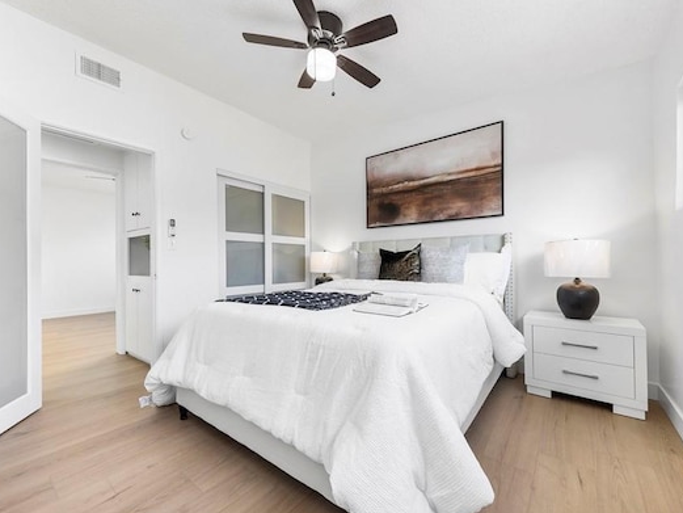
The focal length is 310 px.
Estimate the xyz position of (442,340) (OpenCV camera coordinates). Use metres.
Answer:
(0.44, 0.36, 1.32)

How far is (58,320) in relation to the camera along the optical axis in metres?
5.26

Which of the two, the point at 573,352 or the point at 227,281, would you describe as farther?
the point at 227,281

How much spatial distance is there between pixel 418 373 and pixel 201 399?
1335 millimetres

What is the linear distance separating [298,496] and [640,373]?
2097 mm

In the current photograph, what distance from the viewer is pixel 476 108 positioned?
292 cm

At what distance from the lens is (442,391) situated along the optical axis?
1197mm

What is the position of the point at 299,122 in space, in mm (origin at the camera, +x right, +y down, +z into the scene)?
(-480, -1535, 3517)

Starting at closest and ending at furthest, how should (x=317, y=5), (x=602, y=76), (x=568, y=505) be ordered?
(x=568, y=505)
(x=317, y=5)
(x=602, y=76)

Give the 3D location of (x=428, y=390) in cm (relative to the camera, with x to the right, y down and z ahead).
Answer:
(30, 46, 104)

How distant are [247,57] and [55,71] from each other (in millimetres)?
1279

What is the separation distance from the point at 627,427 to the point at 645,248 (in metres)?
1.28

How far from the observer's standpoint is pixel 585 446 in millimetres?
1575

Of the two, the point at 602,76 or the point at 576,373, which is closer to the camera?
the point at 576,373

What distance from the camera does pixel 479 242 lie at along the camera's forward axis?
2.80 meters

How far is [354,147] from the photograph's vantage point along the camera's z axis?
3747mm

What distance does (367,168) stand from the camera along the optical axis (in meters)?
3.60

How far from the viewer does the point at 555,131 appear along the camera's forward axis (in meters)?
2.56

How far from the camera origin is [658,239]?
2.13 meters

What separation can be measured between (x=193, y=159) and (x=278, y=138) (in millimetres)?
1164

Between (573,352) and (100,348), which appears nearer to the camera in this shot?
(573,352)

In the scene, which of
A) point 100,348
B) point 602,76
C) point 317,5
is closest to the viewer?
point 317,5

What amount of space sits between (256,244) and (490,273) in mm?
2463
